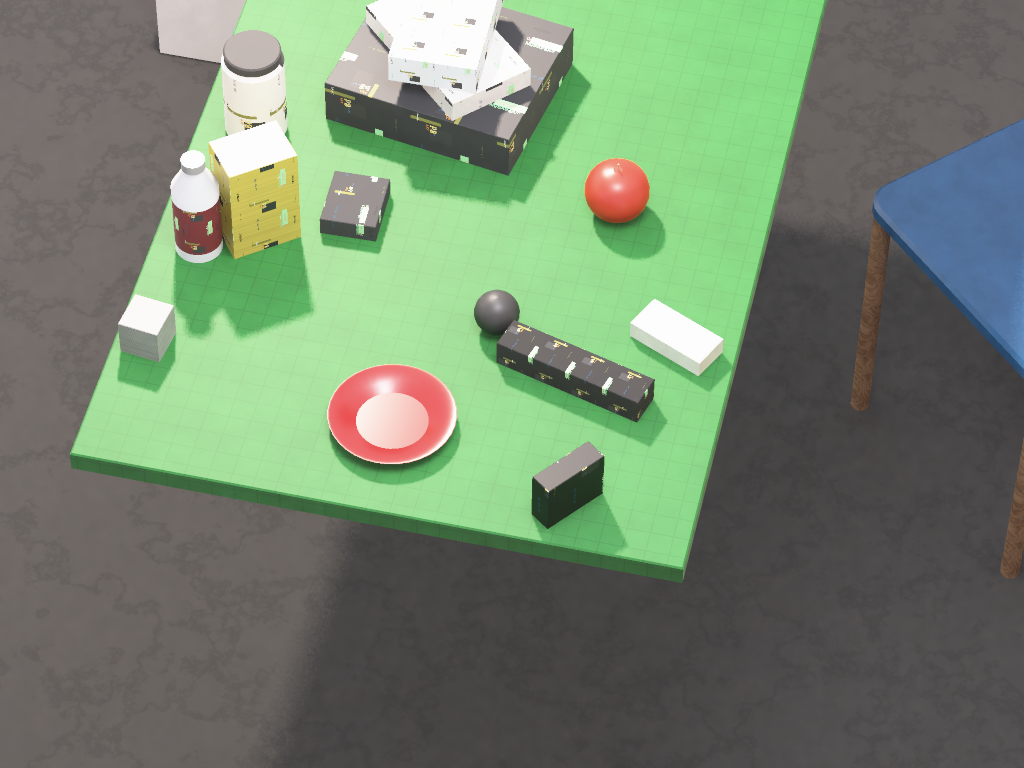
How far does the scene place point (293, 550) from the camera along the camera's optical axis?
18.812ft

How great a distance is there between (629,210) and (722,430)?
1.095 meters

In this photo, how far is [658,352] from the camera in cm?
475.3

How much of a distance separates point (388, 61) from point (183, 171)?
0.322 metres

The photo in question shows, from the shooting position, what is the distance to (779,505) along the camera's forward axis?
579.9 centimetres

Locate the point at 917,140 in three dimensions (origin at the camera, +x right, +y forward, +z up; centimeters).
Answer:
(66.1, 628.7, 39.7)

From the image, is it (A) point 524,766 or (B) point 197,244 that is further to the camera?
(A) point 524,766

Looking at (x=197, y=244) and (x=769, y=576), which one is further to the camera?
(x=769, y=576)

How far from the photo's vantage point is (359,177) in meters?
4.902

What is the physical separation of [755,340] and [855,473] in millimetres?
299

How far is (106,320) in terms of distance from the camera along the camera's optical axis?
236.97 inches

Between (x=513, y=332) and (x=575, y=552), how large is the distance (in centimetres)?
31.5

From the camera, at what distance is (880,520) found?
18.972 ft

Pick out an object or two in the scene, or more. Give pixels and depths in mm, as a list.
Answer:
- box (257, 188): 4767 mm

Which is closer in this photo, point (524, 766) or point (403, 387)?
point (403, 387)

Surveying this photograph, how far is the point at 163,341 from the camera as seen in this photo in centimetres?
472.7

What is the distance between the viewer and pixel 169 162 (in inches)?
245.55

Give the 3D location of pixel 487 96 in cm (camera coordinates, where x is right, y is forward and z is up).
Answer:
(-3.1, 491.8, 36.7)
